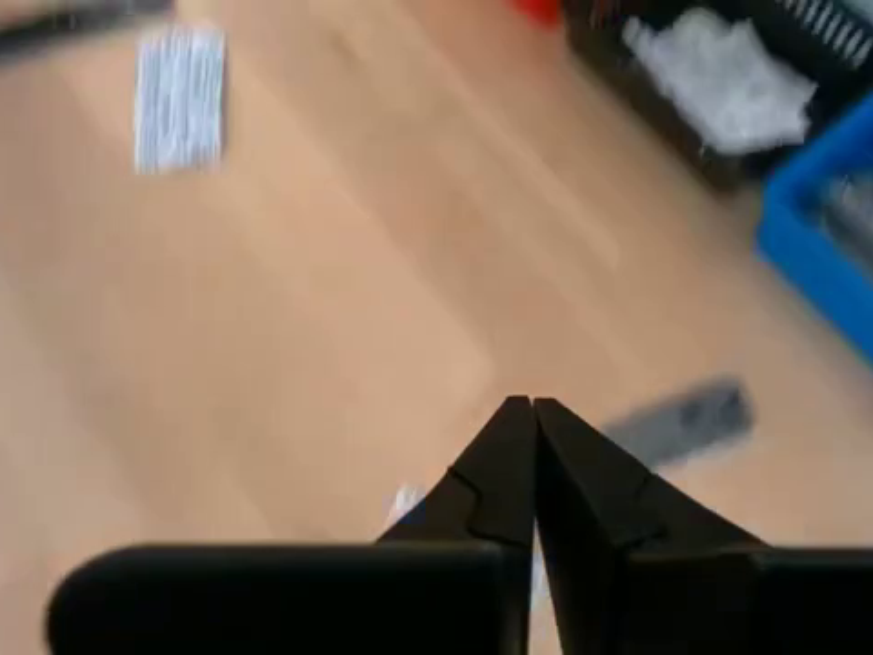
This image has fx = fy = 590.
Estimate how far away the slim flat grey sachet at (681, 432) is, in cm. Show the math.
True size ≈ 3.0 cm
Edge pixels: (667, 396), (690, 454)
Apparent size = sqrt((690 - 667)^2 + (454 - 396)^2) = 62 px
Distance = focal length * true size / apparent size = 590 * 3.0 / 62 = 28.5 cm
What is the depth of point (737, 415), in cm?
29.8
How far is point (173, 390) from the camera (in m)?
0.315
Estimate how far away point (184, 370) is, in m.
0.318
